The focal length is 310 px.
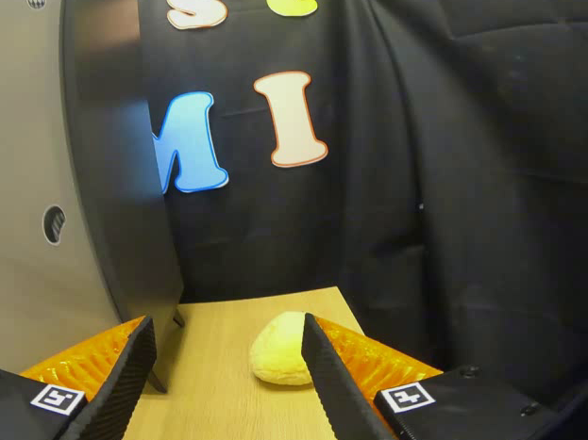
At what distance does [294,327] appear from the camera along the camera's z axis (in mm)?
504

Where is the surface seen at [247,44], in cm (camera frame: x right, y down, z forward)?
(-10.7, -57.2, 72.3)

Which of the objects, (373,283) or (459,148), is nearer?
(459,148)

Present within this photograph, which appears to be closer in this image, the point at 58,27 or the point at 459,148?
the point at 58,27

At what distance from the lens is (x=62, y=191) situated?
260 millimetres

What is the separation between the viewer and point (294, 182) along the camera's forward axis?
31.84 inches

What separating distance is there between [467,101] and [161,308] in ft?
2.838

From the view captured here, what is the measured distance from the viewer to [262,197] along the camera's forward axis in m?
0.806

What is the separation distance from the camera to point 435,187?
2.395 ft

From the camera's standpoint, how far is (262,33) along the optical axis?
722mm

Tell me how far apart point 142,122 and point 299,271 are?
0.620 metres

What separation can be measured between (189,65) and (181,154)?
301 millimetres

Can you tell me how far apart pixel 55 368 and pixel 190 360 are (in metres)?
0.579

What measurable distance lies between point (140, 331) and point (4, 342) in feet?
0.538

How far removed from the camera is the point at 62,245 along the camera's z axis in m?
0.252

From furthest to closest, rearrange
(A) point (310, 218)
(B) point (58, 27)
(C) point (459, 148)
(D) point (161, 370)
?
(A) point (310, 218) → (C) point (459, 148) → (D) point (161, 370) → (B) point (58, 27)

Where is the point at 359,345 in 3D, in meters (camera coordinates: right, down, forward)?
(0.031, 0.062, 0.119)

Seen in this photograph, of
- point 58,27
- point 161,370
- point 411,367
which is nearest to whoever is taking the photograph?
point 411,367

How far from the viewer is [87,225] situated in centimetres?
31.0

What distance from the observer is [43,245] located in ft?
0.715

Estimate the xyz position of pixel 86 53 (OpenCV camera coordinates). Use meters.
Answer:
(-0.271, -0.260, 0.275)

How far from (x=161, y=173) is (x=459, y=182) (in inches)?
31.09

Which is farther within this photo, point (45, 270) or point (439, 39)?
point (439, 39)
